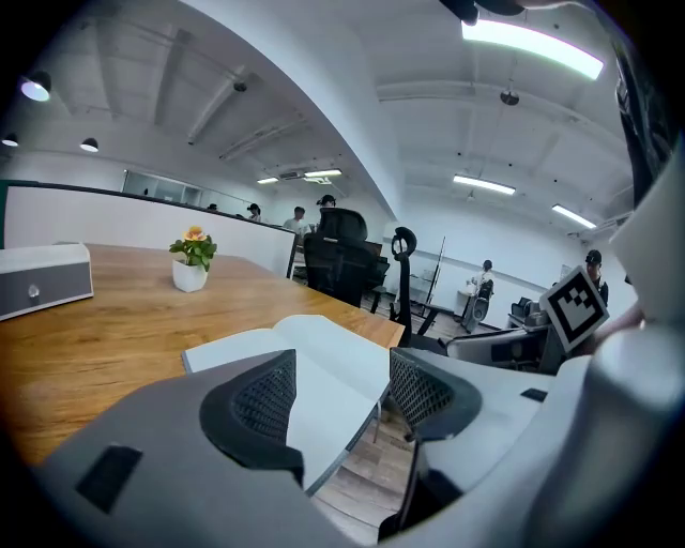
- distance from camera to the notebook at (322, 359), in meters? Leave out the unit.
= 0.224
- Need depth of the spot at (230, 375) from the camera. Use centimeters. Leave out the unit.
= 5.4
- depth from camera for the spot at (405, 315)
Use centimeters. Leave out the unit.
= 78.6
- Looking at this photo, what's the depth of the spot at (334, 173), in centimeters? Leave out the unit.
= 376.3
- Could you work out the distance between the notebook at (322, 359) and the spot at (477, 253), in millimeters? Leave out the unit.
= 4902
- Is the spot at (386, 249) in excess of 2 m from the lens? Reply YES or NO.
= YES
